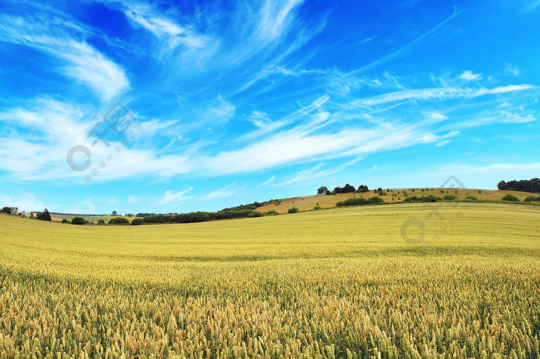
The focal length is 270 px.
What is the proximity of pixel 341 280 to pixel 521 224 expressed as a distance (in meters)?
30.8

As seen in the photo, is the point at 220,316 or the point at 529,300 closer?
the point at 220,316

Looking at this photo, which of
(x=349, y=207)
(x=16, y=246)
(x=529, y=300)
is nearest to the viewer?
(x=529, y=300)

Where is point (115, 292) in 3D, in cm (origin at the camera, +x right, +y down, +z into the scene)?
(-239, 175, 418)

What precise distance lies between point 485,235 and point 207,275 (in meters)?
21.3

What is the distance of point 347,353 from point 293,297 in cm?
147

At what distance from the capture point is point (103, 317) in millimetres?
3129

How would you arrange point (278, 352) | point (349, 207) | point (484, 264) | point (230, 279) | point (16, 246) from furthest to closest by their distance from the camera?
1. point (349, 207)
2. point (16, 246)
3. point (484, 264)
4. point (230, 279)
5. point (278, 352)

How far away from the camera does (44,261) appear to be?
764 centimetres

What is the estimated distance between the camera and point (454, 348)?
220 centimetres

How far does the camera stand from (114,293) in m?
4.02

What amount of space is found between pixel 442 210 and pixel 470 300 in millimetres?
44073

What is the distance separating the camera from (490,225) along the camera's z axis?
25125 mm

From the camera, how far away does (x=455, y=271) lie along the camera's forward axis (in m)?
5.04

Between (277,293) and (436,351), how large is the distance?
7.15 ft

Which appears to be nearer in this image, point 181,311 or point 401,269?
point 181,311

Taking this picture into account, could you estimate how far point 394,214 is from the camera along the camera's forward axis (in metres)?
37.1

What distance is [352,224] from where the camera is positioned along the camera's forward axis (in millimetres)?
29391

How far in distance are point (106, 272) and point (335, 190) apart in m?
77.5

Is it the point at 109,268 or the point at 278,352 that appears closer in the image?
the point at 278,352

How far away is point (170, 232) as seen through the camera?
3544cm

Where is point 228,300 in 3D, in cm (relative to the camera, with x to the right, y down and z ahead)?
(-52, 151, 338)

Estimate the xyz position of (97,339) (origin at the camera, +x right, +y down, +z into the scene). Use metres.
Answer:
(-1.71, 1.58, 2.68)
